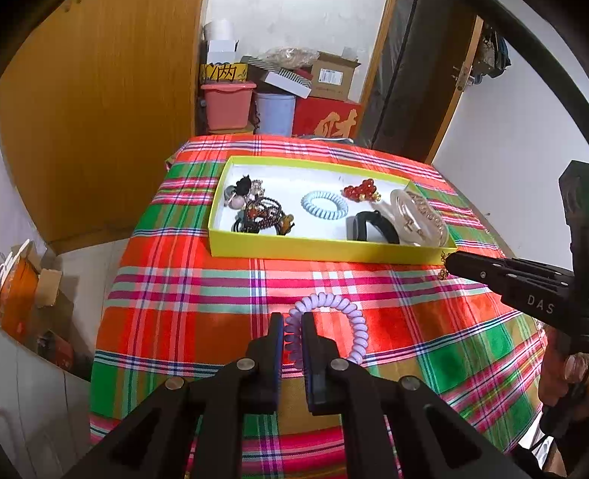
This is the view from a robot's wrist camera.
z offset the spot at pixel column 147, row 109 from the spot at pixel column 407, row 269 (mm) = 264
further back: the dark door at column 413, row 81 or the yellow-rimmed box at column 327, row 254 = dark door
point-to-point distance the spot at pixel column 147, row 109–the dark door at column 413, row 81 (mm) = 1928
measured depth of the spot at pixel column 133, row 192 (mm) = 674
the spot at pixel column 429, row 282 observed depth (mm) = 229
camera-nearest of the spot at pixel column 179, row 118 and the spot at pixel column 469, row 116 = spot at pixel column 179, row 118
straight-line distance the spot at pixel column 179, row 118 to the yellow-rimmed box at column 327, row 254 (mm) = 648
